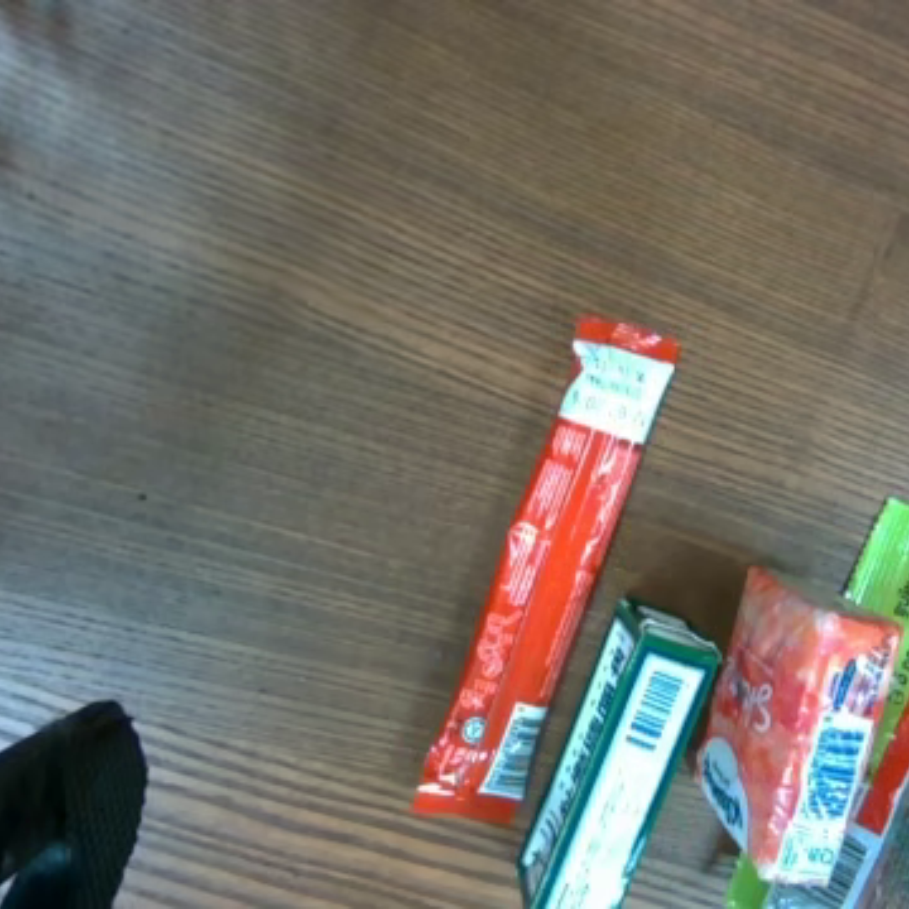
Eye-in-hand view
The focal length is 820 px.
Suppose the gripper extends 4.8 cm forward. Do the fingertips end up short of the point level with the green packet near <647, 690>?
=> Yes.
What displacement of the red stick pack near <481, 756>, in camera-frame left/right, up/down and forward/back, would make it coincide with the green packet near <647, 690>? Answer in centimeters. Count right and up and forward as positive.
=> [+4.7, +2.5, -1.9]
